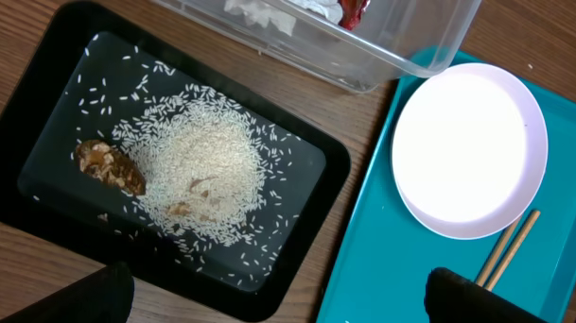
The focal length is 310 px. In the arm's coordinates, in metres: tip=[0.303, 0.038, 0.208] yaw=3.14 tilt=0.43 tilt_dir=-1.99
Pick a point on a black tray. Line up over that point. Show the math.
Black tray: at (26, 168)
Going straight down, the gripper lands at: (241, 191)
Error right in the image ≈ -0.188 m
Error up in the image ≈ 0.022 m
Image right, in the arm's axes = (cos(yaw), sin(yaw)) = (cos(3.14), sin(3.14)) = (-1.000, 0.002)
Image up, in the arm's axes = (-sin(yaw), cos(yaw)) = (-0.002, -1.000)
Move = error right × image right + error up × image up = -0.188 × (-1.000, 0.002) + 0.022 × (-0.002, -1.000) = (0.188, -0.022) m
New position = tip + move = (0.303, 0.038) + (0.188, -0.022) = (0.491, 0.016) m
Distance to move = √(0.188² + (-0.022)²) = 0.189 m
Lined up before the move (within 0.02 m)? 0.189 ≥ 0.02, so no
